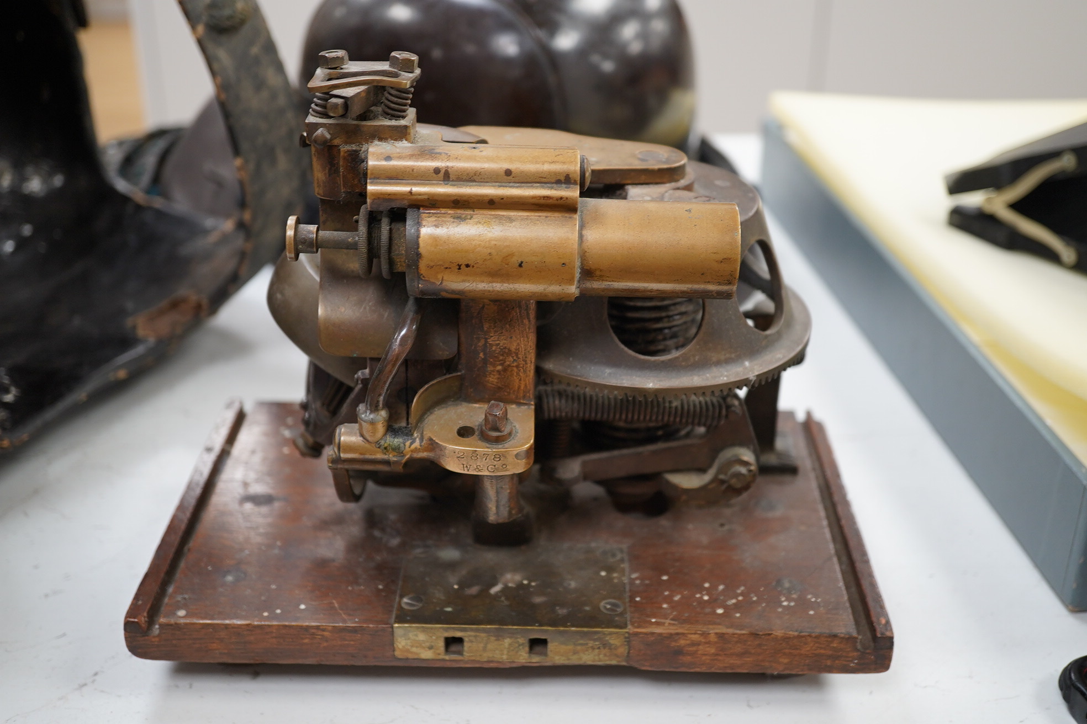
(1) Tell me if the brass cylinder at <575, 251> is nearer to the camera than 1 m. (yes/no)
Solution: Yes
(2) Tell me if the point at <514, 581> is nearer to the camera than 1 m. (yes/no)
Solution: Yes
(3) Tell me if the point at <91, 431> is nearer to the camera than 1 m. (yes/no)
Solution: Yes
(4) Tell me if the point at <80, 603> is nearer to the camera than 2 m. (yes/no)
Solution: Yes
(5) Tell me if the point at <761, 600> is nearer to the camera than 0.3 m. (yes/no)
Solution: No
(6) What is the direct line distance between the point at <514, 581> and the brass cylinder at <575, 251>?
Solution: I get 5.2 in.
